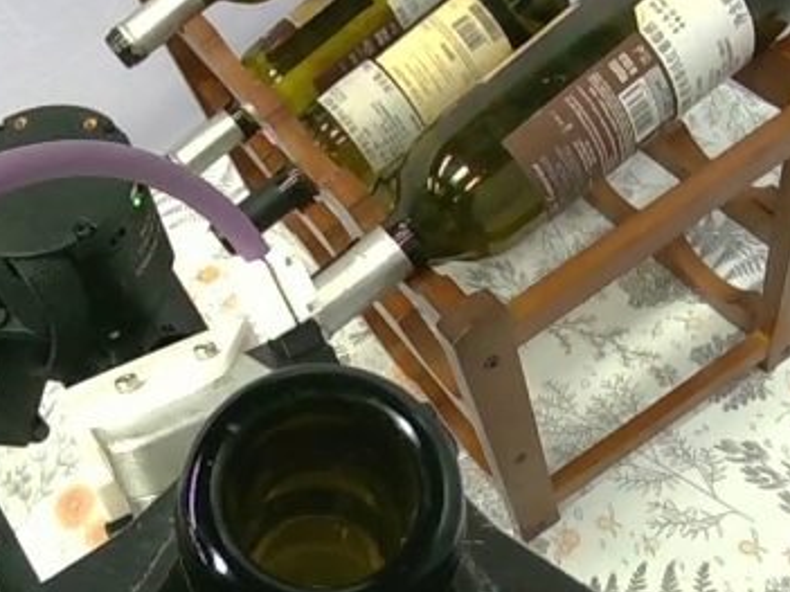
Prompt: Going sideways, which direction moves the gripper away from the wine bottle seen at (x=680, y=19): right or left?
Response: Left

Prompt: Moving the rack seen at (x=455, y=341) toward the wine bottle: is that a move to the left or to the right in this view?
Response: Right

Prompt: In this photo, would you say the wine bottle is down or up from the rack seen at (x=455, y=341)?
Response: Up

